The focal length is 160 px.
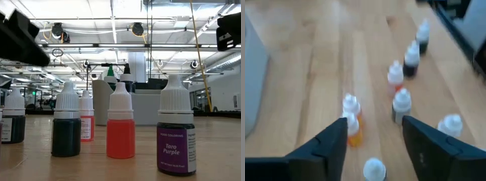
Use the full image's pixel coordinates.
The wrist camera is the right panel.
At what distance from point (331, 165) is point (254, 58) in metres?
0.23

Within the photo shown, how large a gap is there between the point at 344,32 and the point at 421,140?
0.28m

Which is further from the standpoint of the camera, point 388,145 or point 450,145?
point 388,145

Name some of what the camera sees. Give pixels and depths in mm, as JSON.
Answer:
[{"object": "white cap", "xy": [373, 168], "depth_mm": 118}, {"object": "orange bottle", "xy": [353, 129], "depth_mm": 149}]

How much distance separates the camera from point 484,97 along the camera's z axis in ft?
0.65

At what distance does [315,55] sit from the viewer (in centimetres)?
27.7

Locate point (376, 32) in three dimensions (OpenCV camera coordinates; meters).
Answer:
(0.020, -0.105, 0.299)

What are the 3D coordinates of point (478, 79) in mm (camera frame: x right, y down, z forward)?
(145, -14, 214)

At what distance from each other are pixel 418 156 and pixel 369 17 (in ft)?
1.02

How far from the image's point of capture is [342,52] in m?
0.27

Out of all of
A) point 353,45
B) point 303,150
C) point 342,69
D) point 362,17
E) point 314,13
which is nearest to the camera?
point 303,150

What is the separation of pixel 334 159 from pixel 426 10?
13.72 inches

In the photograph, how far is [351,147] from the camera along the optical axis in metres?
0.17

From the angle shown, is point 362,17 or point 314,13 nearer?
point 362,17

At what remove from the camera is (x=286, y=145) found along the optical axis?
0.597ft

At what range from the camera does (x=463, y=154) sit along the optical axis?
6.0 centimetres

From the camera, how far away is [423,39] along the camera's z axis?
0.736 feet

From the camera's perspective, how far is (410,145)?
95mm
